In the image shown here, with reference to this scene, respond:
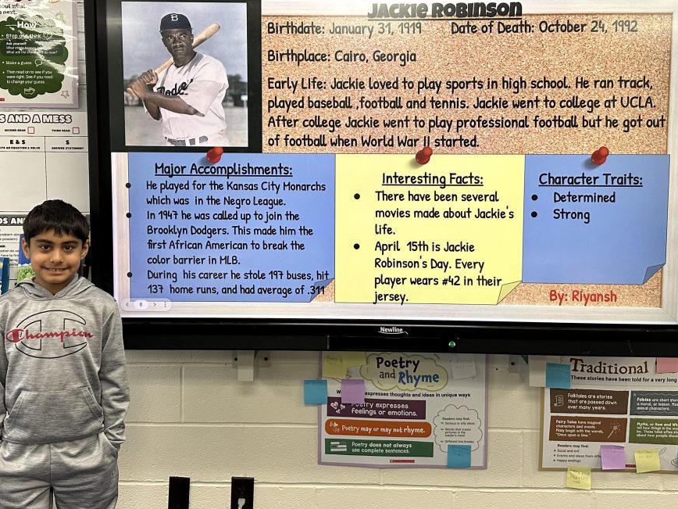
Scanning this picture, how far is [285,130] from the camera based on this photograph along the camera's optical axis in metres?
1.53

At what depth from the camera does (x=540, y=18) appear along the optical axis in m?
1.44

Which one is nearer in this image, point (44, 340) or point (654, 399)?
point (44, 340)

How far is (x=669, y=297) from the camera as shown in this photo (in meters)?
1.49

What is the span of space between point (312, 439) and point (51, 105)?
4.21ft

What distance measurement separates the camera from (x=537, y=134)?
58.4 inches

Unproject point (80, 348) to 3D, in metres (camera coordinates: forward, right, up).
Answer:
(1.39, -0.63, -0.23)

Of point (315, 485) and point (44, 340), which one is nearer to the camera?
point (44, 340)

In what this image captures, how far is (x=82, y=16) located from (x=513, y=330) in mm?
1540

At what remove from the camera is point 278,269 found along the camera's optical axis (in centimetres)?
157

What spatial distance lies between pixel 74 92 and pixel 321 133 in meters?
0.77

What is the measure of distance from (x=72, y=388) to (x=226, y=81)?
88cm

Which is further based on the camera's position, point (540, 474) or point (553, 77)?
point (540, 474)

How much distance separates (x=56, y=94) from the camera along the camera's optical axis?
5.50 ft

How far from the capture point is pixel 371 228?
1538mm

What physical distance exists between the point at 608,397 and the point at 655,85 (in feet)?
3.01

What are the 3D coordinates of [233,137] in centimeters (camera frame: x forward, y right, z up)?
(153, -29, 32)

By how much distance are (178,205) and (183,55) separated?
1.34 ft

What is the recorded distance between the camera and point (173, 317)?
1.58 metres

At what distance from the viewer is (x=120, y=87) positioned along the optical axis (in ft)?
5.01

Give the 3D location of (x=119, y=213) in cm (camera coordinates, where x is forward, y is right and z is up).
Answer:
(157, -61, 11)
